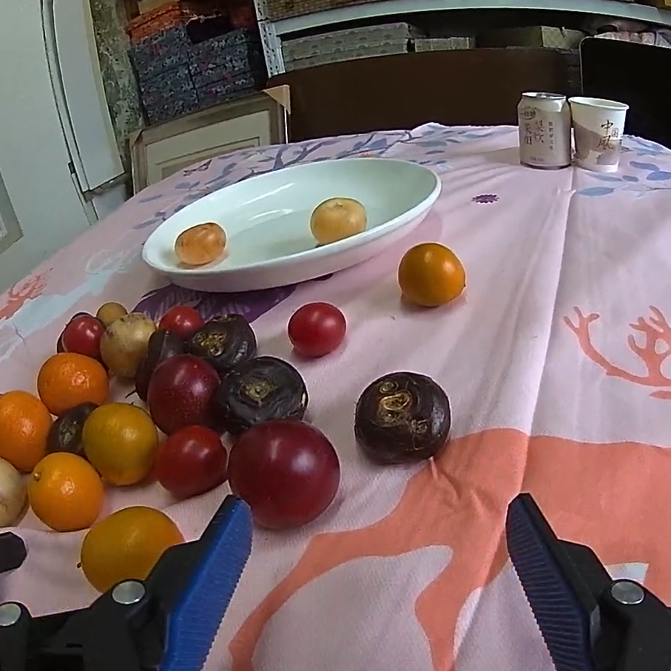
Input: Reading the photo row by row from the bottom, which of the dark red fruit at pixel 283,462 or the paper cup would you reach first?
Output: the dark red fruit
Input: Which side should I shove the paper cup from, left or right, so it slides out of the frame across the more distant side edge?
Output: right
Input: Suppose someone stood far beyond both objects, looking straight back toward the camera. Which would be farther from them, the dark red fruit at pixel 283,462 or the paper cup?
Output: the dark red fruit
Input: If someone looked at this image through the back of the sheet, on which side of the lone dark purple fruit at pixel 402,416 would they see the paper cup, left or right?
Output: left
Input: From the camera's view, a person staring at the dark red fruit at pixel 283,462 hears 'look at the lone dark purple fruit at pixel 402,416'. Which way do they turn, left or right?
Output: right
